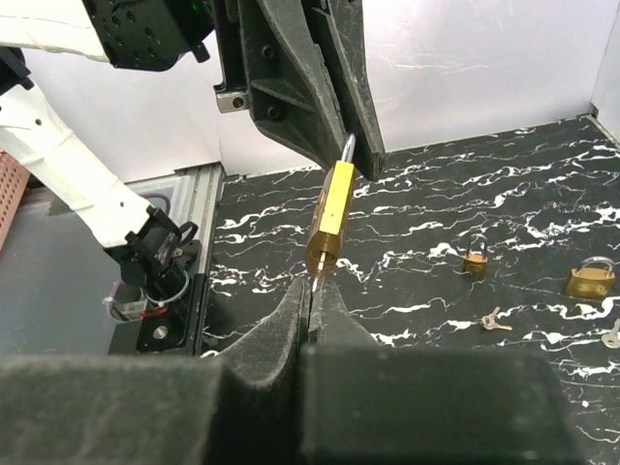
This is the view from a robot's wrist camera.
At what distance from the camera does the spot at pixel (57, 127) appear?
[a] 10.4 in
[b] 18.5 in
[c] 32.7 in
b
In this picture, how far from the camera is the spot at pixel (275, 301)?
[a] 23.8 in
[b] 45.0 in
a
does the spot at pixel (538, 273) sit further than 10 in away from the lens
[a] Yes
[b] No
a
